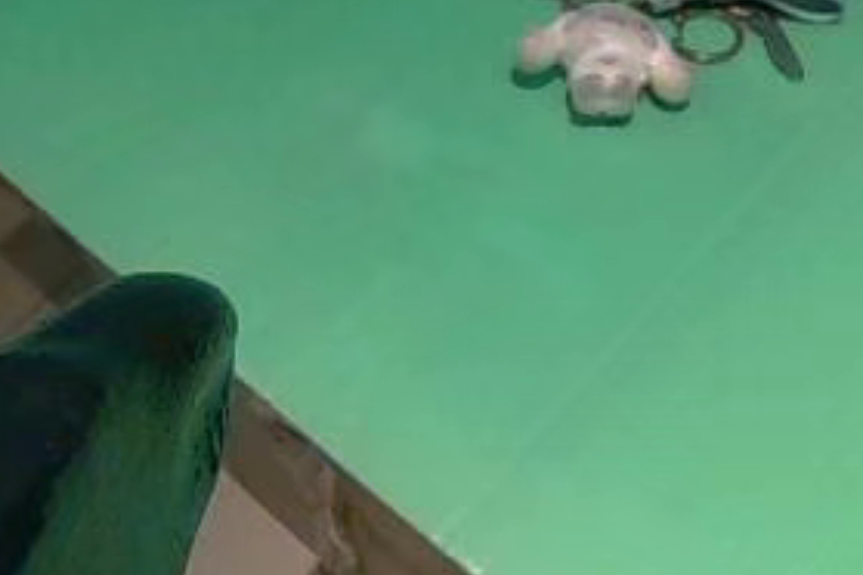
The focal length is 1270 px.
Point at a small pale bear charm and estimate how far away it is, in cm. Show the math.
Location: (617, 57)
Endpoints: (571, 103), (652, 23)
Apparent size = √((652 − 571)² + (103 − 23)²) = 114 px
Physical size ≈ 3.3 cm
Depth = focal length × physical size ÷ apparent size = 1270 × 3.3 ÷ 114 = 36.8 cm
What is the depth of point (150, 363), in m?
0.08
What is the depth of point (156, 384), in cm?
8.1
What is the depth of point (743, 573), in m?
0.29
